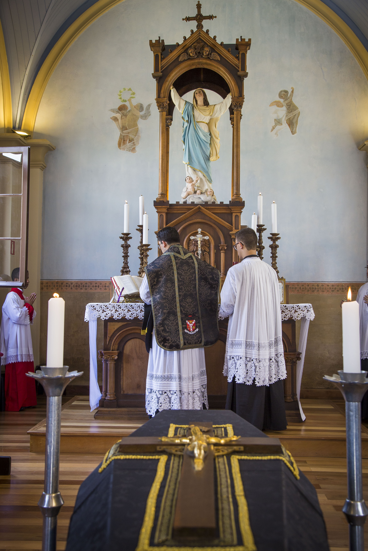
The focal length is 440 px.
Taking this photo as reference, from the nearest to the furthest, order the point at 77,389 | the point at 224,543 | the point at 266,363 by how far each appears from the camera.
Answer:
the point at 224,543 → the point at 266,363 → the point at 77,389

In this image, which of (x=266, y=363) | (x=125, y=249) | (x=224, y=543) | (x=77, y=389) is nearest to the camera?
(x=224, y=543)

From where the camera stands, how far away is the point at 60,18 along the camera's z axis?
6980mm

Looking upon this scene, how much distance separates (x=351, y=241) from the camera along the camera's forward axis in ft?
22.5

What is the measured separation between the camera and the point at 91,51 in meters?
7.29

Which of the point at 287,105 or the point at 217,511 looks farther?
the point at 287,105

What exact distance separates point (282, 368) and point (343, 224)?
12.4ft

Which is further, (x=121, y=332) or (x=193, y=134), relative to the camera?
(x=193, y=134)

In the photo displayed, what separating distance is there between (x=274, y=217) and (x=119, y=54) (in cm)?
442

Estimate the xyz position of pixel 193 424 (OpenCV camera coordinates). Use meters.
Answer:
(0.04, 0.56, 1.66)

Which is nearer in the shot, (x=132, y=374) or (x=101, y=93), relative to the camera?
(x=132, y=374)

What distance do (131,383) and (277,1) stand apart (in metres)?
6.54

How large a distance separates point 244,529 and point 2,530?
2.08 m

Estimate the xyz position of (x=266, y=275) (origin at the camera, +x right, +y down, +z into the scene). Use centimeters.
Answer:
(72, 0, 387)

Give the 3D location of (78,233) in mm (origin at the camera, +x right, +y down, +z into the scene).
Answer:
(-1703, -682, 7102)

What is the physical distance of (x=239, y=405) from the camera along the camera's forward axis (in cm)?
381

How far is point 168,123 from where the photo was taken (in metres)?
5.44

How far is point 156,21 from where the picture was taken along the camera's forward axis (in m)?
7.27

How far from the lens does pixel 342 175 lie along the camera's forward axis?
6930 mm

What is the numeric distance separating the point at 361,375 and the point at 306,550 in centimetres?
52

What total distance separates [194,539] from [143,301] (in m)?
3.44

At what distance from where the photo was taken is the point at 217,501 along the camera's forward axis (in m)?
1.15

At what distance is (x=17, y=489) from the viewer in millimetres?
3160
